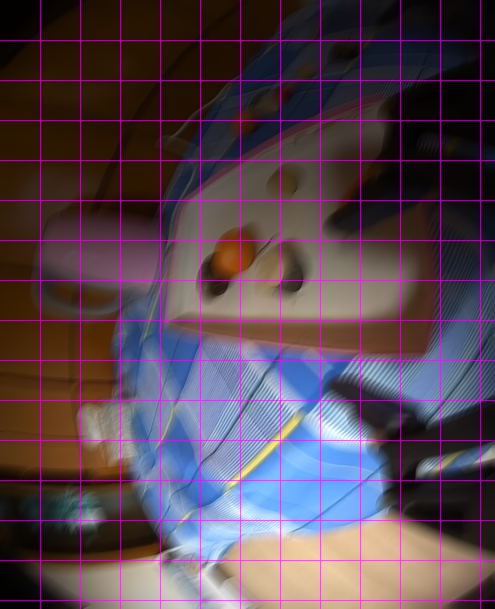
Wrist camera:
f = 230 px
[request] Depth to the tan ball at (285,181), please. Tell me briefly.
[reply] It's roughly 17.7 centimetres from the lens.
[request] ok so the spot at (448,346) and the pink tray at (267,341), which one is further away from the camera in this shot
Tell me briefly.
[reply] It would be the pink tray at (267,341).
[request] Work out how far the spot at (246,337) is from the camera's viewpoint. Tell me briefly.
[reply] The spot at (246,337) sits about 19.8 centimetres away.
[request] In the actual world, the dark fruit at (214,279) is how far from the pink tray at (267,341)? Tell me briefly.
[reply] Roughly 8.8 centimetres.
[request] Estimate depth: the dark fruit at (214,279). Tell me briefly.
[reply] Close to 21.9 centimetres.
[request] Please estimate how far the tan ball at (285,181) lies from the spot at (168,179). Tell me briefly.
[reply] My estimate is 42.4 centimetres.
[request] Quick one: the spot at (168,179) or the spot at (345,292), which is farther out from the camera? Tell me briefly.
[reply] The spot at (168,179) lies farther out.
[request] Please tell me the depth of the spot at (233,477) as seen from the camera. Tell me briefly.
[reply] The spot at (233,477) sits about 20.4 centimetres away.
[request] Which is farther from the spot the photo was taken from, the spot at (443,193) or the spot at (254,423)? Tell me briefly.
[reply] The spot at (254,423) is further.
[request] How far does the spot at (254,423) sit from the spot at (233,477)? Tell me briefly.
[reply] 8.2 centimetres
